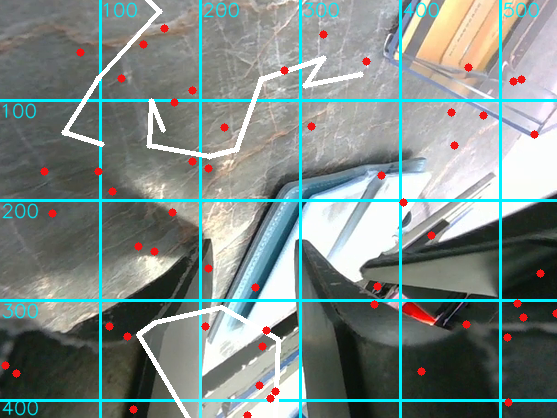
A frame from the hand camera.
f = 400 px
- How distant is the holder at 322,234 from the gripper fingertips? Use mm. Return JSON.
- {"result_mm": 74}
